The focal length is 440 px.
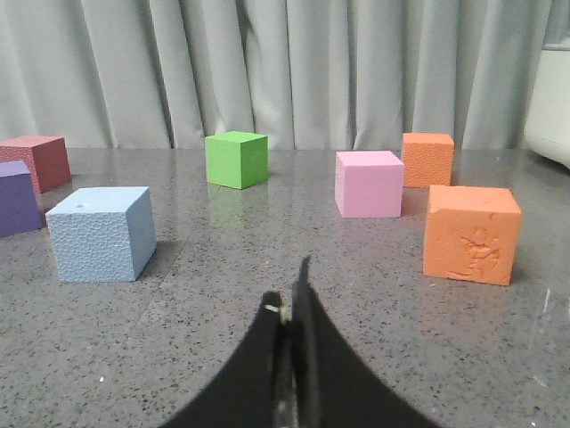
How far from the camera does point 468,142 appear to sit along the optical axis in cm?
75.2

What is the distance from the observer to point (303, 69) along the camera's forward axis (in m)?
0.721

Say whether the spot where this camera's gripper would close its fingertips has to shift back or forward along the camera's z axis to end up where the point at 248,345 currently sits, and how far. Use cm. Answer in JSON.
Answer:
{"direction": "back", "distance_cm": 3.1}

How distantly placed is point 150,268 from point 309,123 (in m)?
0.460

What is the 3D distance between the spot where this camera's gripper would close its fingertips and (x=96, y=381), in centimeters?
18.0

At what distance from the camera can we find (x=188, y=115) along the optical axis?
2.513ft

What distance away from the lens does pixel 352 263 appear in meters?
0.371

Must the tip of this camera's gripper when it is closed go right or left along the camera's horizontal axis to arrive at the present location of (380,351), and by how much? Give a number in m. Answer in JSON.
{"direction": "right", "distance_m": 0.056}

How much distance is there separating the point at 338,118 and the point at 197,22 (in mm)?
282

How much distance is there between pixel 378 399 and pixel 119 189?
1.142 feet

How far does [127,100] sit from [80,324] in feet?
1.789

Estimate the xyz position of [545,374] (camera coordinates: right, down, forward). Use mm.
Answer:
(146, 95, 246)

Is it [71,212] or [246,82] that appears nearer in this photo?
[71,212]

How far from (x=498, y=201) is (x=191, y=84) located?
0.564 m

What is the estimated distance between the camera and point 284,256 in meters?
0.385

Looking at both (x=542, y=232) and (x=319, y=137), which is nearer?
(x=542, y=232)

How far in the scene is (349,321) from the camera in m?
0.294

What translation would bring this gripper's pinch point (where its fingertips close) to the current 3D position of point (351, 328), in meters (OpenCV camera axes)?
(0.042, 0.049, 0.170)

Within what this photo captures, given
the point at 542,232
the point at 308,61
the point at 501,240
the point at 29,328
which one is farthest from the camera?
the point at 308,61

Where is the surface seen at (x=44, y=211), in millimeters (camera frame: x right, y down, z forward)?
(-267, 9, 495)

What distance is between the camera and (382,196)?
18.11 inches

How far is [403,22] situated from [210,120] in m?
0.359

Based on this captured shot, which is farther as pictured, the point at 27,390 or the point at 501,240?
the point at 501,240

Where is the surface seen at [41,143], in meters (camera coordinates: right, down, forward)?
(-0.299, -0.075, 0.550)

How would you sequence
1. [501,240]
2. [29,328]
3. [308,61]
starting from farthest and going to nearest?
[308,61]
[501,240]
[29,328]

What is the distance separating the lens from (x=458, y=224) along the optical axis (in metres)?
0.329

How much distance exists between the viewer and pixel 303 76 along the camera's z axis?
0.725 m
